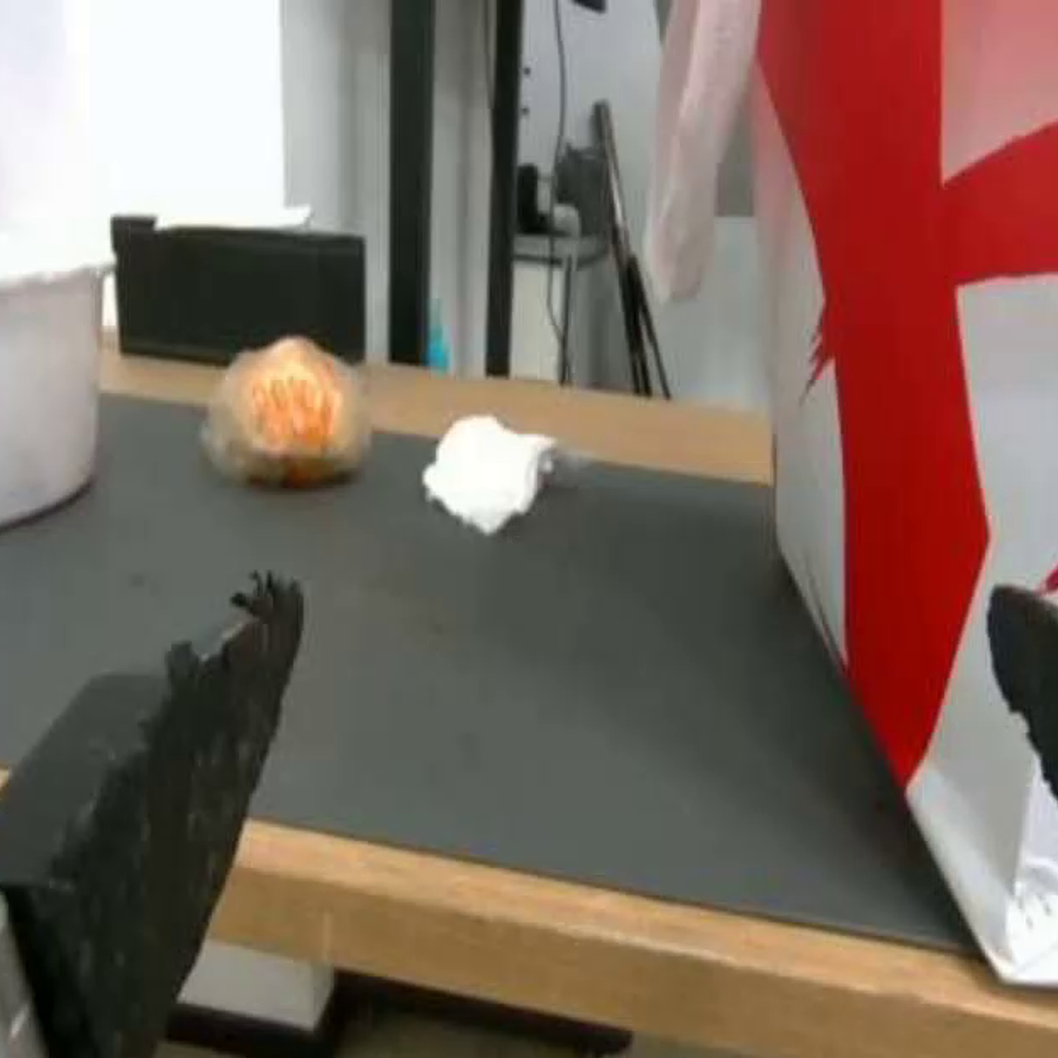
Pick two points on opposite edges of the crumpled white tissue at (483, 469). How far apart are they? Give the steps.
Actual span ≈ 6.9 cm
Opposite edges: (436, 445), (537, 496)
Span in pixels = sqrt((537 - 436)^2 + (496 - 445)^2) = 113 px
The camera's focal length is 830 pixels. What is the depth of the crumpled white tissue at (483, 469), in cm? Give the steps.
Distance from the camera = focal length * actual span / span in pixels = 830 * 6.9 / 113 = 50.7 cm
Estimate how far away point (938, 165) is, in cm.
20.7
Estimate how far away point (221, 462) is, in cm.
47.3
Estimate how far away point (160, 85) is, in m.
0.831
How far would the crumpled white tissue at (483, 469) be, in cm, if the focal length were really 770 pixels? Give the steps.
Distance from the camera = focal length * actual span / span in pixels = 770 * 6.9 / 113 = 47.0 cm
